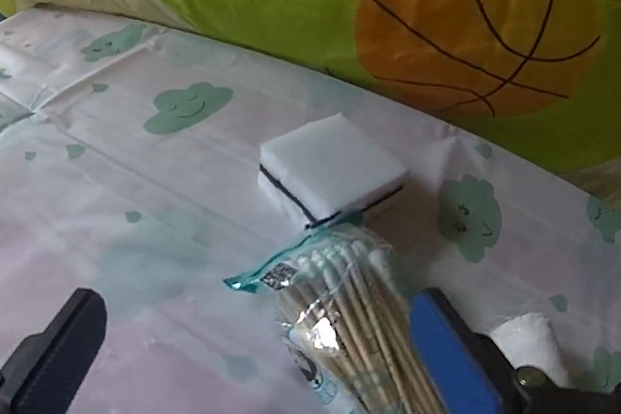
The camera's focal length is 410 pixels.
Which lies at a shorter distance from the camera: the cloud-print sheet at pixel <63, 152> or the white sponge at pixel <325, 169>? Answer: The white sponge is closer.
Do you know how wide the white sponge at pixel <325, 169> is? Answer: I'd put it at 6.4 centimetres.
